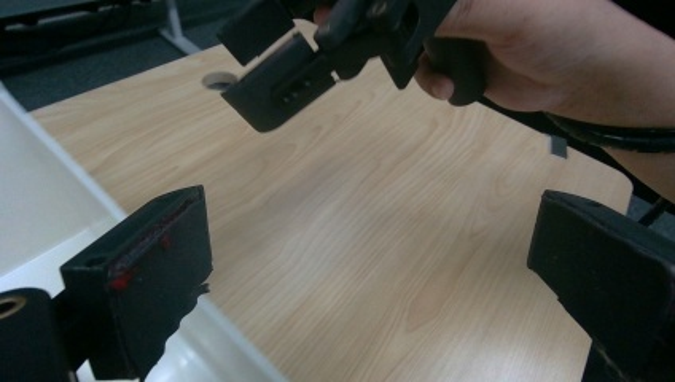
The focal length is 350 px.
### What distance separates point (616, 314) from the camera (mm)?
67

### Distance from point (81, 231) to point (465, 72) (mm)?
328

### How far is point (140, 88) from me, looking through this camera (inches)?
18.0

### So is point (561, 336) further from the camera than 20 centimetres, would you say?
Yes

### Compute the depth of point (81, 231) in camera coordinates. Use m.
0.297

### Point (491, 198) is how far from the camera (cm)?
39.2

